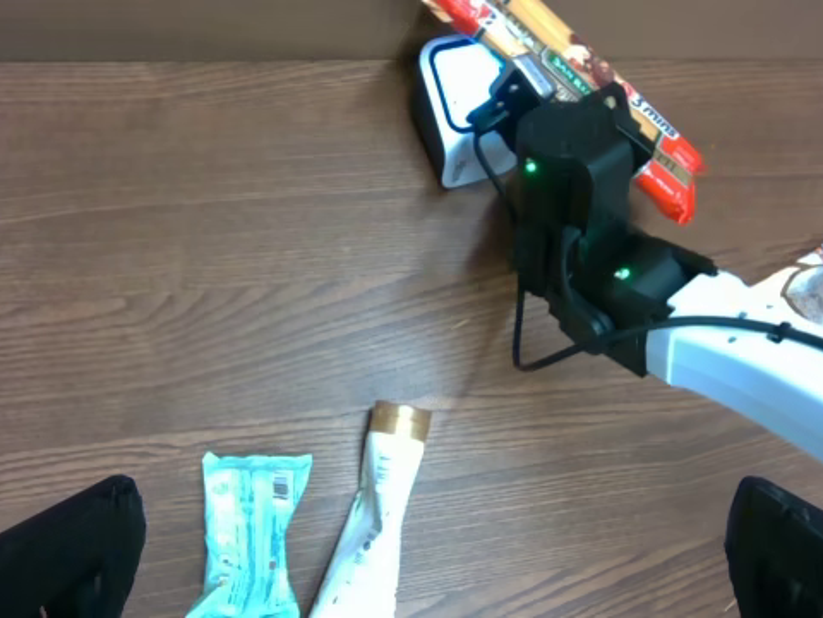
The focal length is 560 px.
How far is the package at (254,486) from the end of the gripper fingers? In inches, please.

15

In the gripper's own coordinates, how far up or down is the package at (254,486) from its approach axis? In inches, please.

down by 10

